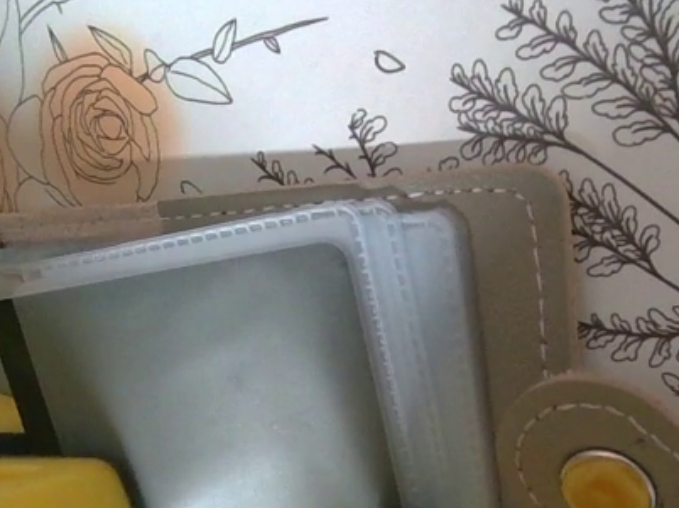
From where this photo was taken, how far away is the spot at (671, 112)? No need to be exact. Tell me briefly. Roughly 7 cm from the viewpoint.
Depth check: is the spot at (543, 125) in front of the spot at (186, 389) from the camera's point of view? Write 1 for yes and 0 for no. 1
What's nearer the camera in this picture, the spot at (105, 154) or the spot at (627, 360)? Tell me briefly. The spot at (627, 360) sits closer.
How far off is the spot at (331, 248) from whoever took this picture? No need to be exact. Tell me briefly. Approximately 9 cm.
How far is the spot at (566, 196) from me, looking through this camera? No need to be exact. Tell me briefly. Close to 8 cm.
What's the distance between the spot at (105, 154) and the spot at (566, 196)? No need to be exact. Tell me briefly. 7 cm or so.
